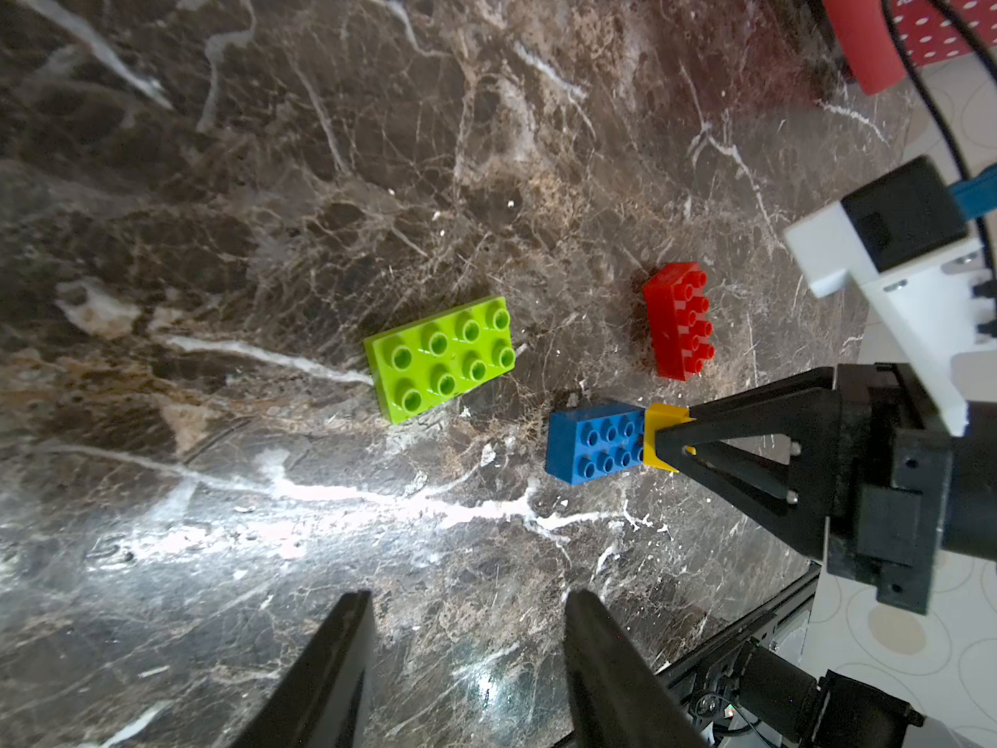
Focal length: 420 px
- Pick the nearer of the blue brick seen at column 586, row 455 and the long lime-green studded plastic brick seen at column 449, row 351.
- the long lime-green studded plastic brick
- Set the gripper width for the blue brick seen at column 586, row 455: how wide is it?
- around 0.037 m
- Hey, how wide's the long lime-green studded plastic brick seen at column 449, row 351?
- around 0.031 m
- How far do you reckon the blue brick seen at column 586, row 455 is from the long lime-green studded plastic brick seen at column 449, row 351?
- around 0.100 m
